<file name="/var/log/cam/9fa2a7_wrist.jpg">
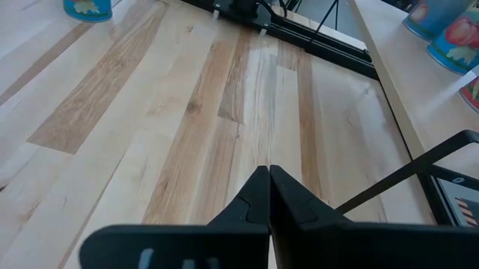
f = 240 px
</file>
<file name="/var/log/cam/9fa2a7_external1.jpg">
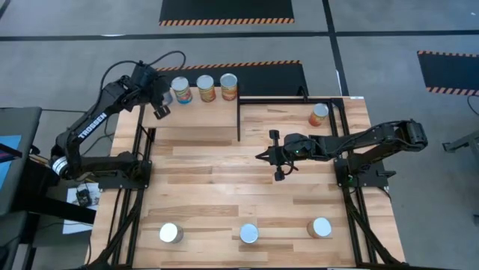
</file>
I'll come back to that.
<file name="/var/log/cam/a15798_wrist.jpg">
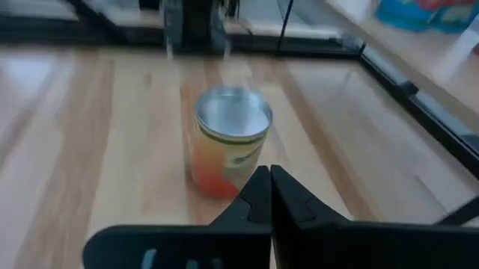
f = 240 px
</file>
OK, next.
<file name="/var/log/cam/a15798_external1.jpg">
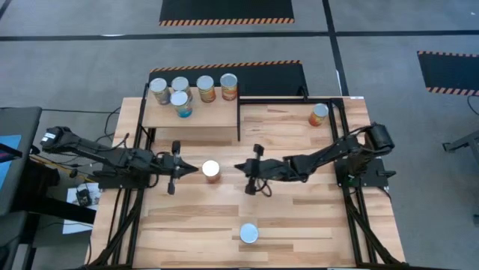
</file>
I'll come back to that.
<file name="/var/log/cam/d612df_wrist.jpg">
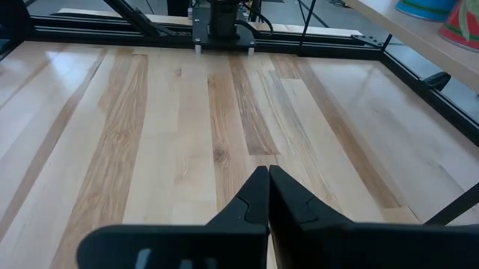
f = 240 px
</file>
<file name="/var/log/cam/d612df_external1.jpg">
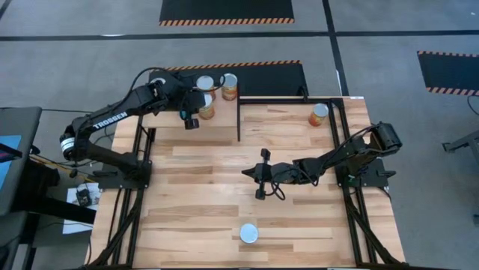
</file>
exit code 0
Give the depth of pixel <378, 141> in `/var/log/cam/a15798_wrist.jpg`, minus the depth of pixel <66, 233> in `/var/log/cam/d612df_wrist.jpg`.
15.7 centimetres.
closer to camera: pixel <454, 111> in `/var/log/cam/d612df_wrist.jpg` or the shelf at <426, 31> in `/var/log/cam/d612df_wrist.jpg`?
The shelf at <426, 31> in `/var/log/cam/d612df_wrist.jpg`.
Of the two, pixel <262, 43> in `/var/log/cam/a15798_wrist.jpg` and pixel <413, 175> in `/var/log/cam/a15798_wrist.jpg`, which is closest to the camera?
Pixel <413, 175> in `/var/log/cam/a15798_wrist.jpg`.
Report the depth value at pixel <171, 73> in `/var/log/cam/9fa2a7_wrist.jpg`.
37.1 centimetres.
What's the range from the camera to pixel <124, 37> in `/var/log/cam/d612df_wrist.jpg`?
46.2 centimetres.
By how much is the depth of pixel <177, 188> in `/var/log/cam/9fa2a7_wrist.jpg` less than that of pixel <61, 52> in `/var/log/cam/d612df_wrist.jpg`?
15.7 centimetres.
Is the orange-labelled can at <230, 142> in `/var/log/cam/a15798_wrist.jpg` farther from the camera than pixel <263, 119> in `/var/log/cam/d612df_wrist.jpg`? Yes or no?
No.
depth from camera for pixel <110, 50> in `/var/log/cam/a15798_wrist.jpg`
42.6 centimetres.
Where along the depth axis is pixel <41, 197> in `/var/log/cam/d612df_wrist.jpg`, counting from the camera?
23.1 centimetres.
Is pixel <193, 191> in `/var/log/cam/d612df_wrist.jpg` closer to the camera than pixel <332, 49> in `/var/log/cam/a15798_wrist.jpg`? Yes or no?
Yes.
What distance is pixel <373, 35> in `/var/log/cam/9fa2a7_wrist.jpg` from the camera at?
32.5 centimetres.
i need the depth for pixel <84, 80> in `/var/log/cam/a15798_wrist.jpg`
35.6 centimetres.
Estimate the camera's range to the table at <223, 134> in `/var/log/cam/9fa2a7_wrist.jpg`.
33.2 centimetres.
